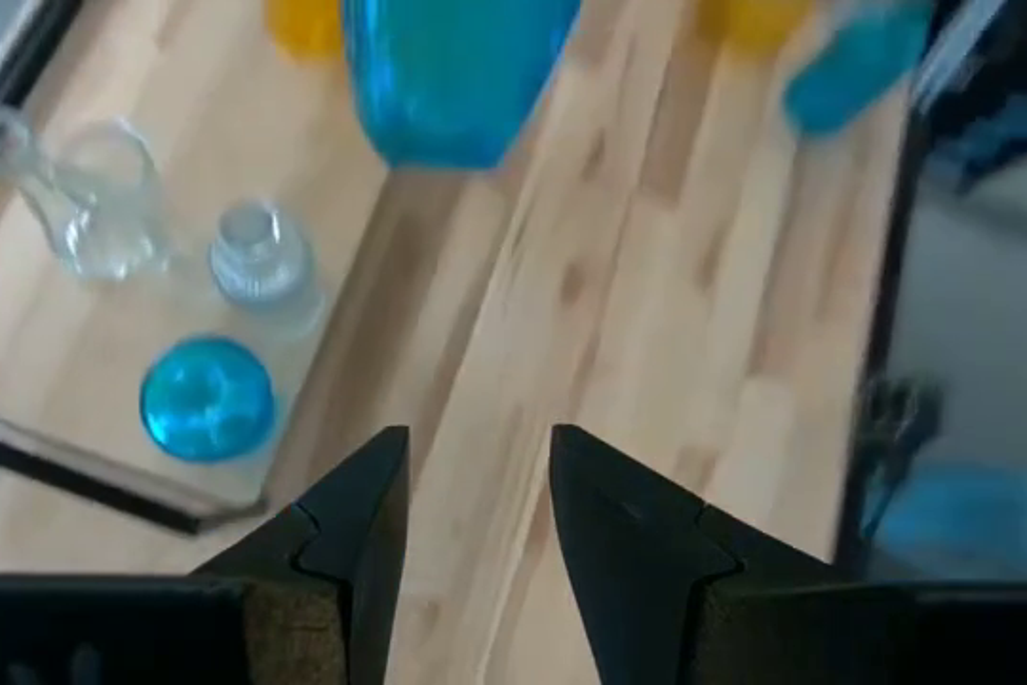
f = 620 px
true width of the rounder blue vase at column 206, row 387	2.7 inches
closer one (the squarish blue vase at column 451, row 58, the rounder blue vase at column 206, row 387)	The squarish blue vase
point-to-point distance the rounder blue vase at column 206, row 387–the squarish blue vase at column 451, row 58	8.8 inches
